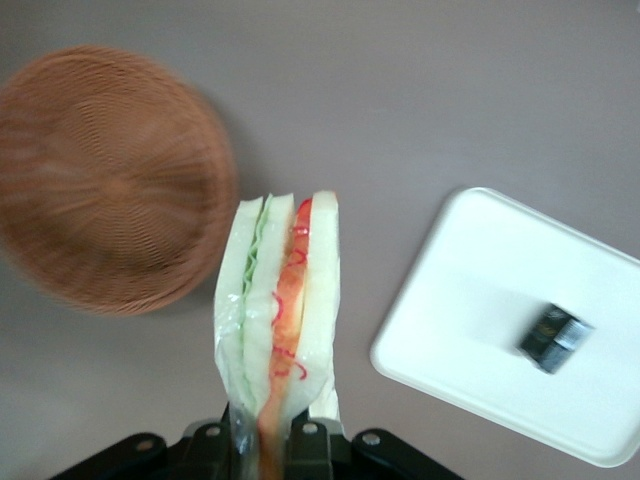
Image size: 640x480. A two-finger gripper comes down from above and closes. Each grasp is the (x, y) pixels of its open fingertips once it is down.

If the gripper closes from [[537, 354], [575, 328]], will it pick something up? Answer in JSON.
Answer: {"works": false, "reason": "too_narrow"}

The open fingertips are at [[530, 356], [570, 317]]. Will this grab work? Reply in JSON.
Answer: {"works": false, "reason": "too_narrow"}

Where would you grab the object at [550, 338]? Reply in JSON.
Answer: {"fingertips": [[523, 360], [579, 312]]}

